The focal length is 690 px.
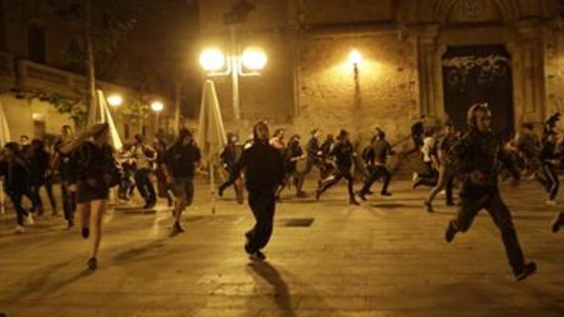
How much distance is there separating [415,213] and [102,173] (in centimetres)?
636

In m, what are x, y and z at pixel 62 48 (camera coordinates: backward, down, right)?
(-34.59, -5.39, -10.69)

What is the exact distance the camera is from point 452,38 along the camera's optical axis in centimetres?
2323

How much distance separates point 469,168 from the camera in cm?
689

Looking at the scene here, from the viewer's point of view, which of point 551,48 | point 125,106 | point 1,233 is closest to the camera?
point 1,233

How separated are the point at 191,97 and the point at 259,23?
70.7ft

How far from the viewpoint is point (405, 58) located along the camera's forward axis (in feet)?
74.7

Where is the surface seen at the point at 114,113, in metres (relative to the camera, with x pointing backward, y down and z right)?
(-36.07, -2.32, -8.55)

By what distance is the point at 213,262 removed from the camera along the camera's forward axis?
8659 mm

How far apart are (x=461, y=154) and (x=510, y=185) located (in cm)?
168

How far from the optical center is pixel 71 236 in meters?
11.7

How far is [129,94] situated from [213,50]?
24.6 meters

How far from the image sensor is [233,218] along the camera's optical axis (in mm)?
13218

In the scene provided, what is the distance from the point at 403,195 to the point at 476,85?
28.2 feet

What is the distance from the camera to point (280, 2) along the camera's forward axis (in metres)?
23.9

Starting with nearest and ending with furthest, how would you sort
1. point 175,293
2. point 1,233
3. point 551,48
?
1. point 175,293
2. point 1,233
3. point 551,48

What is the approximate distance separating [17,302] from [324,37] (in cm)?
1758

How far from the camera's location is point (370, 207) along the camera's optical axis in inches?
563

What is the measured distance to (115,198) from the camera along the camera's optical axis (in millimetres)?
17005

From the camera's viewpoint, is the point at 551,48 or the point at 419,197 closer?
the point at 419,197

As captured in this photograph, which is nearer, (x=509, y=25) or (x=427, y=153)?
(x=427, y=153)

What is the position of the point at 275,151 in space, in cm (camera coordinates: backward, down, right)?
(-883, -9, -8)
